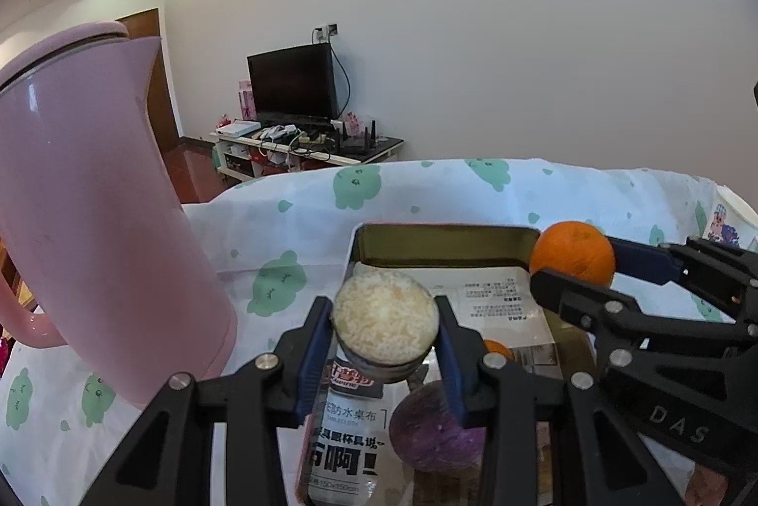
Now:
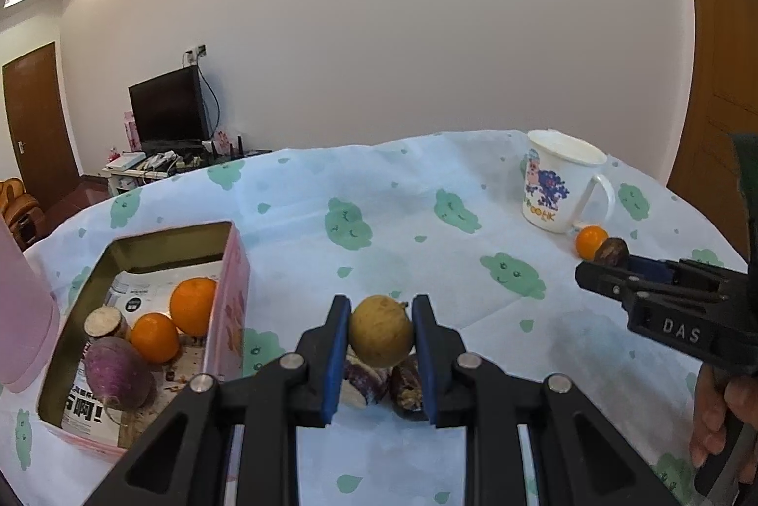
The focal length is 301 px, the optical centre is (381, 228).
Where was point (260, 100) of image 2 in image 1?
[396, 88]
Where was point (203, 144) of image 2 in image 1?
[332, 123]
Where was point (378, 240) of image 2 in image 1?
hidden
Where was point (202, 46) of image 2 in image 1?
[333, 25]
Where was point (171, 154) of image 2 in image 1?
[293, 128]
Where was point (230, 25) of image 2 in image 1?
[367, 8]
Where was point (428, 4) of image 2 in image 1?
[575, 19]
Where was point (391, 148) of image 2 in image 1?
[621, 178]
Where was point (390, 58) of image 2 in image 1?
[536, 67]
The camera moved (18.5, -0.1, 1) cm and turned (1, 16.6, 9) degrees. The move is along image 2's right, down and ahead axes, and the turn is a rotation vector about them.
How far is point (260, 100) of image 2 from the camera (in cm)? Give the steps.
Match in image 1: (396, 88)
Lens distortion: too large to triangulate
Estimated depth: about 135.9 cm
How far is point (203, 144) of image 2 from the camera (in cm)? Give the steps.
Match in image 1: (332, 123)
Lens distortion: too large to triangulate
Estimated depth: about 136.5 cm
